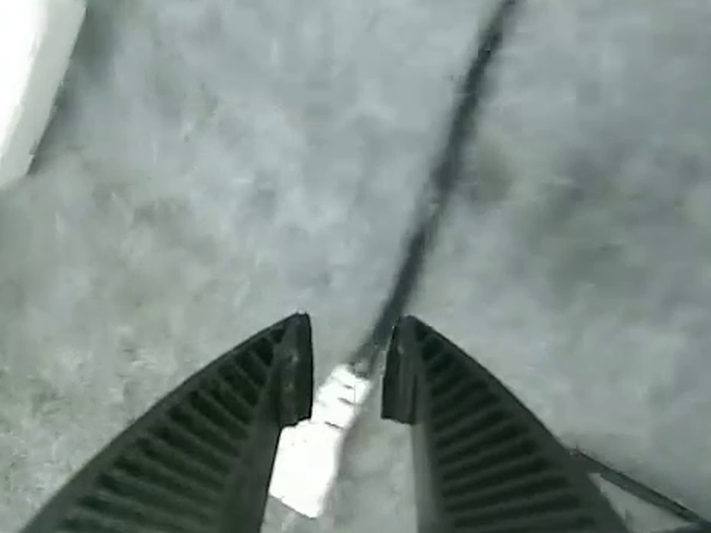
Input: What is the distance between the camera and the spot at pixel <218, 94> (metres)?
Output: ~0.162 meters
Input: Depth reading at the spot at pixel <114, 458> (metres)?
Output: ~0.092 meters
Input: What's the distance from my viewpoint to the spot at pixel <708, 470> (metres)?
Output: ~0.197 meters
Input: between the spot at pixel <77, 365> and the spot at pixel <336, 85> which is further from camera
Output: the spot at pixel <77, 365>
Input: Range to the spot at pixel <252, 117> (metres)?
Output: ~0.164 meters
